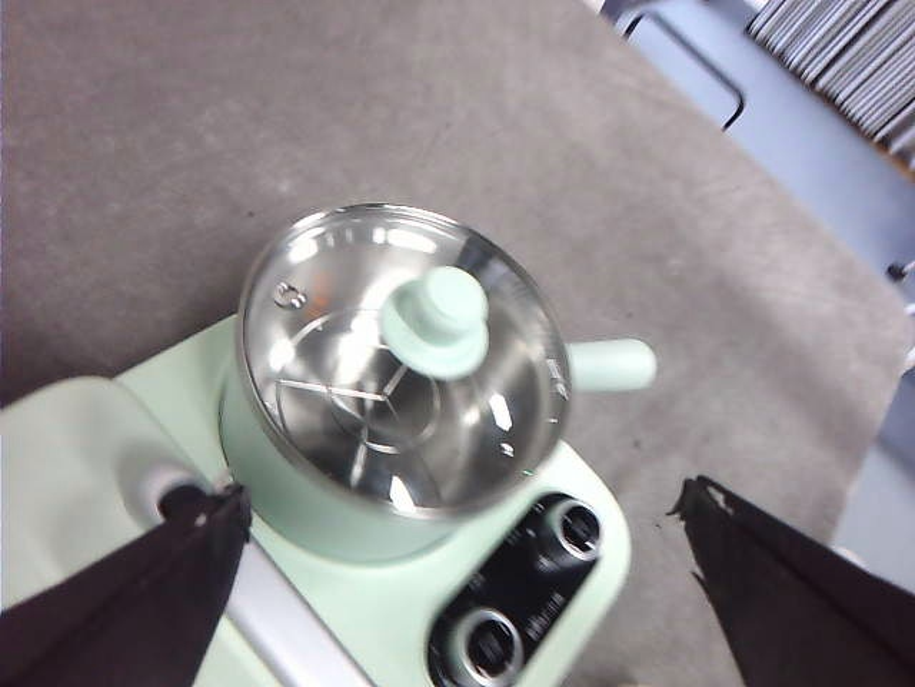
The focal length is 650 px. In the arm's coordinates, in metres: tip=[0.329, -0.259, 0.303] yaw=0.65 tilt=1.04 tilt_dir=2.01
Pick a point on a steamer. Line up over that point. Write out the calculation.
Steamer: pixel (288, 488)
Going straight down, the gripper lands at: (333, 659)
Offset right in the image ≈ -0.027 m
Offset up in the image ≈ 0.064 m
Image right, in the arm's axes = (cos(yaw), sin(yaw)) = (cos(0.65), sin(0.65)) = (0.796, 0.605)
Image up, in the arm's axes = (-sin(yaw), cos(yaw)) = (-0.605, 0.796)
Move = offset right * image right + offset up * image up = -0.027 * (0.796, 0.605) + 0.064 * (-0.605, 0.796) = (-0.060, 0.035) m
Goal = tip + move = (0.329, -0.259) + (-0.060, 0.035) = (0.269, -0.224) m
Distance to move = sqrt((-0.060)^2 + 0.035^2) = 0.069 m
Lined up before moving (within 0.02 m)? 0.069 >= 0.02, so no
